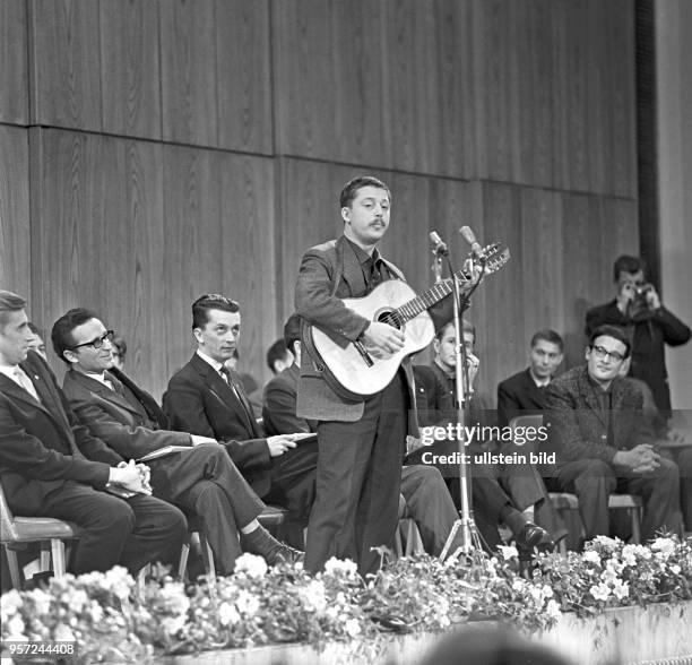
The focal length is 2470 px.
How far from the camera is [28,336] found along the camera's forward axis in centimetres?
801

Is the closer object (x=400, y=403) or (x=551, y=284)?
(x=400, y=403)

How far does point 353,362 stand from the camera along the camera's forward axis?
26.8 ft

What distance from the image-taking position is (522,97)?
1501 cm

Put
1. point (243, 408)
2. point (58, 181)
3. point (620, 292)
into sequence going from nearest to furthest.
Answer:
point (243, 408) < point (58, 181) < point (620, 292)

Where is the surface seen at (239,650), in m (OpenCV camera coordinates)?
(-0.30, 0.90, 6.94)

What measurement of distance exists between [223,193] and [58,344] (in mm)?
3797

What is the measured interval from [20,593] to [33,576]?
160cm

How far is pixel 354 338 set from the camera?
8013 mm

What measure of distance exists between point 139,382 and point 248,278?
1.13 meters

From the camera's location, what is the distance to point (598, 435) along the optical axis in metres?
10.1

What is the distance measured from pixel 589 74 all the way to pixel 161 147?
14.3ft

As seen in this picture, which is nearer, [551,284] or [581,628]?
[581,628]

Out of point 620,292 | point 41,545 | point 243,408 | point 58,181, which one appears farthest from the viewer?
point 620,292

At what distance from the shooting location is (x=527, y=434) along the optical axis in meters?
9.66

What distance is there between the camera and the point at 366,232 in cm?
840

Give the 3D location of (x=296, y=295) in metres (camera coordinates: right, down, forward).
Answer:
(-0.16, -0.12, 8.22)

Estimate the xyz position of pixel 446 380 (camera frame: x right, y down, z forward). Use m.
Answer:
(0.42, 0.20, 10.33)

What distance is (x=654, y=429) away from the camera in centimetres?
1031

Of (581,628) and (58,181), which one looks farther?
(58,181)

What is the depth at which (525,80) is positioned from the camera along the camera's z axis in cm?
1501

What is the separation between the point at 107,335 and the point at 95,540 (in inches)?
50.8

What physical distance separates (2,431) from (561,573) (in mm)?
2076
